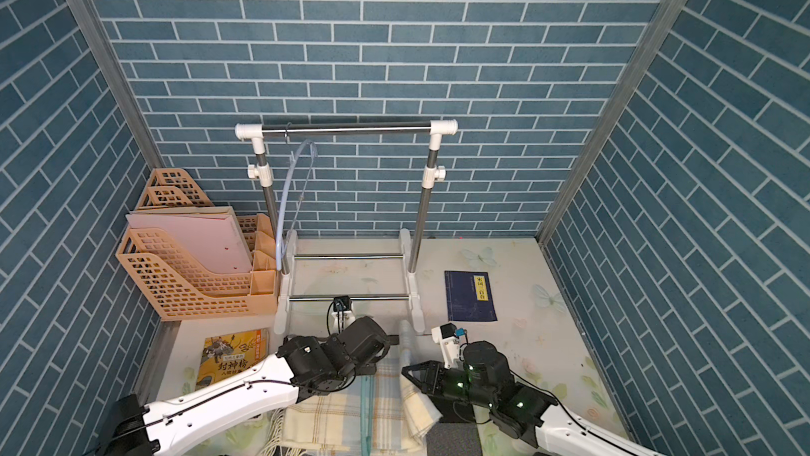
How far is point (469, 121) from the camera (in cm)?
95.0
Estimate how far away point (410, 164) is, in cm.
105.4
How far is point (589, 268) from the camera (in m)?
1.04
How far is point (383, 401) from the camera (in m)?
0.86
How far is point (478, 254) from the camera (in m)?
1.20
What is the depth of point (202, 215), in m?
0.85
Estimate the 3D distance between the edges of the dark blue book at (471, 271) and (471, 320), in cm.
16.8
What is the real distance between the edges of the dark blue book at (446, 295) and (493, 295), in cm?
13.7
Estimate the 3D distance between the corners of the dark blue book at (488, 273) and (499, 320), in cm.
16.1
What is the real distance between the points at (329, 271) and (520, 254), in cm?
63.4
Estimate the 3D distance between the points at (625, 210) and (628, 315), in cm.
25.3
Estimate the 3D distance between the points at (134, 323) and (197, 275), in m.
0.19
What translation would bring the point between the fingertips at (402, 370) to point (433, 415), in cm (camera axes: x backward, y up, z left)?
4.0, -8.1, -5.7
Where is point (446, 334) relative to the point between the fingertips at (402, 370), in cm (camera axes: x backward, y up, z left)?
4.2, 8.5, -8.4
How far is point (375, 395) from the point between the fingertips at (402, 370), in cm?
13.0
